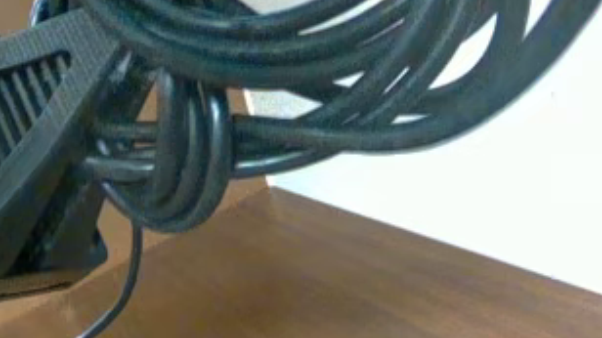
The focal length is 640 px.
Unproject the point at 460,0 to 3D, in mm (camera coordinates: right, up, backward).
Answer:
(28, 30, -122)

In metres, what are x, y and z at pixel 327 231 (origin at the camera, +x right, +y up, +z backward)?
(0.035, -0.093, -0.964)

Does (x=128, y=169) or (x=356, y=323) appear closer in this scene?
(x=128, y=169)

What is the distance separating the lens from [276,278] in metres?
0.867

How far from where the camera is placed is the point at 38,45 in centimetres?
15.8

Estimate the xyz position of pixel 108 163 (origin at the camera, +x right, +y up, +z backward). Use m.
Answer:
(-0.049, 0.002, -0.157)

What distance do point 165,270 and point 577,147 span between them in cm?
56.5

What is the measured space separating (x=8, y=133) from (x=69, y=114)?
2.4cm

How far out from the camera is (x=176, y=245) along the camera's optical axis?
1020 mm

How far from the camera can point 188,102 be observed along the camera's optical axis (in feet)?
0.424

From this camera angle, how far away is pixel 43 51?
15.8 cm

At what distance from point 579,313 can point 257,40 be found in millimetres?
660

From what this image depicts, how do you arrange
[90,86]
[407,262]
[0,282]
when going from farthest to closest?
[407,262], [0,282], [90,86]

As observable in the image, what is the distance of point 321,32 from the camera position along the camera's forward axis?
0.419 ft

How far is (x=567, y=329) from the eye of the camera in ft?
2.226

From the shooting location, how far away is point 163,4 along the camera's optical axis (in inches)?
4.79

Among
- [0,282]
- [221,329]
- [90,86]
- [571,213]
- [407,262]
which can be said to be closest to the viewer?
[90,86]

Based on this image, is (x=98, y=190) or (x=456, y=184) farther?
(x=456, y=184)

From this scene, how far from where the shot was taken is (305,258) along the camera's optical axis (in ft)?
2.958

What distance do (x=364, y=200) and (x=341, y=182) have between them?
4.8cm

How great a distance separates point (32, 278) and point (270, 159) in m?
0.098

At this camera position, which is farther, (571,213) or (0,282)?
(571,213)

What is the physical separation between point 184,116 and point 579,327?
0.642 metres
